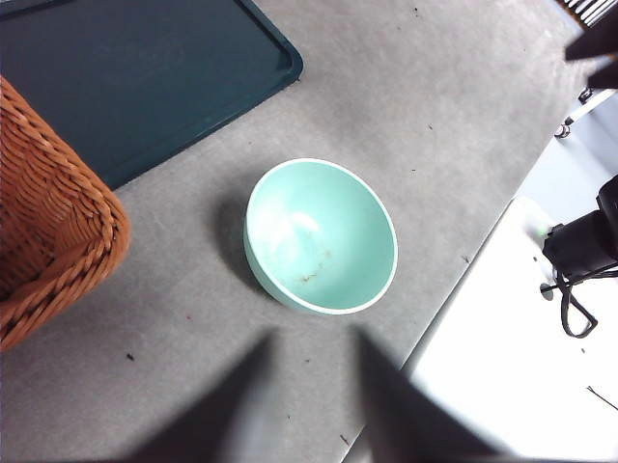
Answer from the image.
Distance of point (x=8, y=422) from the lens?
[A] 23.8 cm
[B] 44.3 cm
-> A
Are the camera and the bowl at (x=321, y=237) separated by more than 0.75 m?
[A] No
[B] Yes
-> A
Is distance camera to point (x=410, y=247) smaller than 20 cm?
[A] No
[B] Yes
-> A
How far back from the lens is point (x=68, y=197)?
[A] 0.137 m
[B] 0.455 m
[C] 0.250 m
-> C
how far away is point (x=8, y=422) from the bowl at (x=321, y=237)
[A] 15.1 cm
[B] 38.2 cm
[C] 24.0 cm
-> C
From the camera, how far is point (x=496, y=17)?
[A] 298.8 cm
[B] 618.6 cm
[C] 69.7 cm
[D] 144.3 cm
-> C
